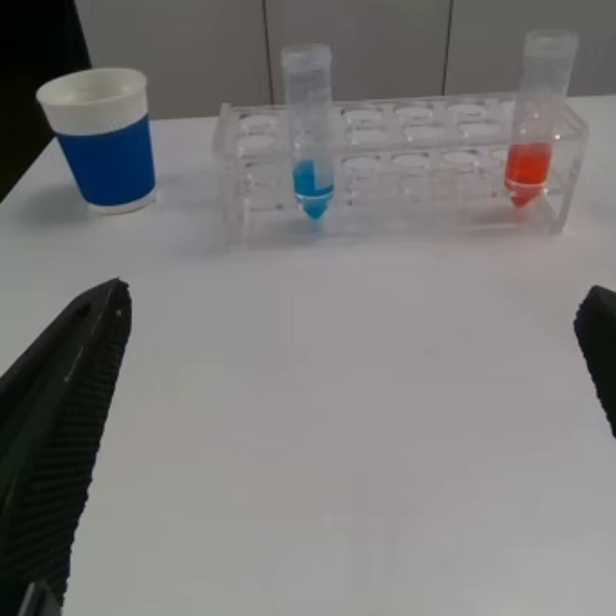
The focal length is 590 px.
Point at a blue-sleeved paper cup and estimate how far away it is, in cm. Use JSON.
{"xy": [102, 147], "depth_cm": 42.0}
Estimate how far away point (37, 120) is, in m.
2.633
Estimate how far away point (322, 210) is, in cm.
40.7
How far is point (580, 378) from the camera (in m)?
0.305
